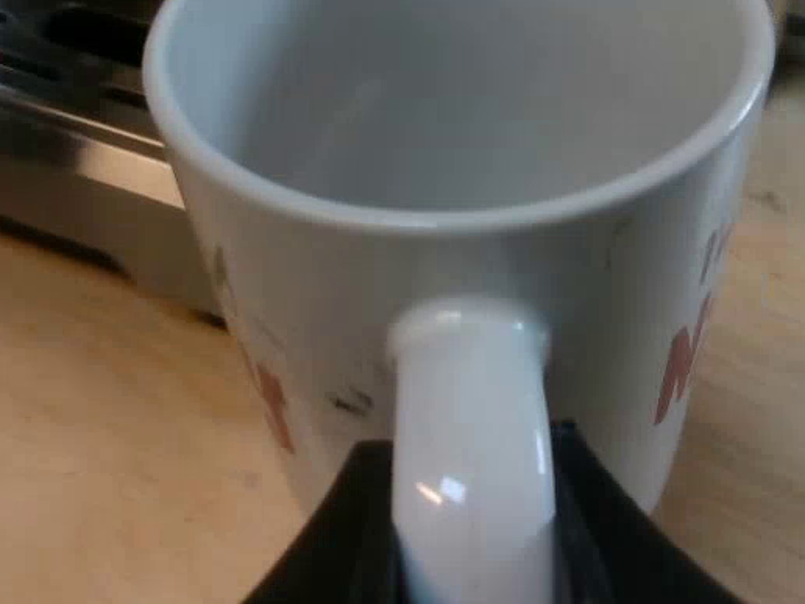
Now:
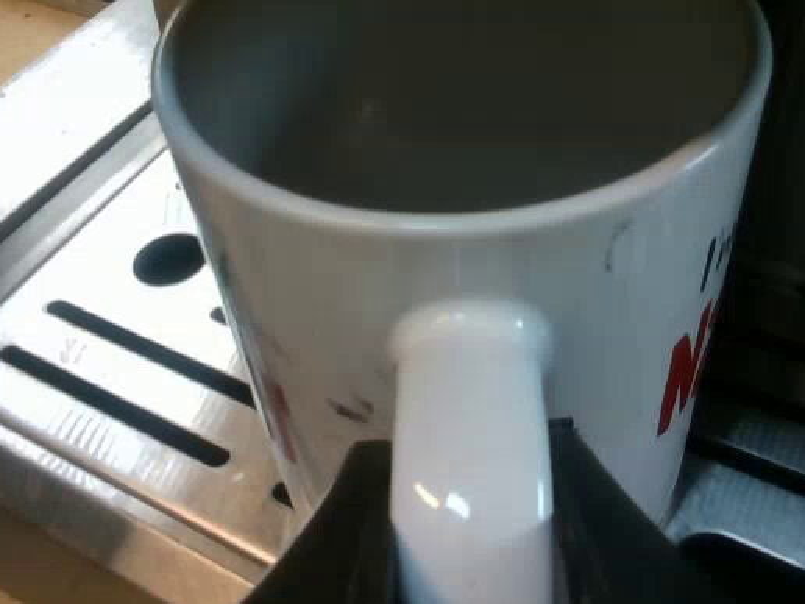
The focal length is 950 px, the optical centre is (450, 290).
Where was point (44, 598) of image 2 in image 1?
out of view
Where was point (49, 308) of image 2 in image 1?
out of view
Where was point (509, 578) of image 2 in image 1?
moved
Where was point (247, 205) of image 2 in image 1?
moved
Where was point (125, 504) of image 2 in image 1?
out of view
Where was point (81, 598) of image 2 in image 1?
out of view
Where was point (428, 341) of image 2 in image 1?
moved
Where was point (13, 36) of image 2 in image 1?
out of view
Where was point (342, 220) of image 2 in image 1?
moved
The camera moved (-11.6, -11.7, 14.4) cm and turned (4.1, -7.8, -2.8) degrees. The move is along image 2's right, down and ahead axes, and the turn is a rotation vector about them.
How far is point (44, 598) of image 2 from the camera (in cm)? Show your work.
In image 1: out of view, so can't triangulate
Depth ≈ 22.5 cm
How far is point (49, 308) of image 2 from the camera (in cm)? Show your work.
In image 1: out of view, so can't triangulate
Depth ≈ 23.8 cm
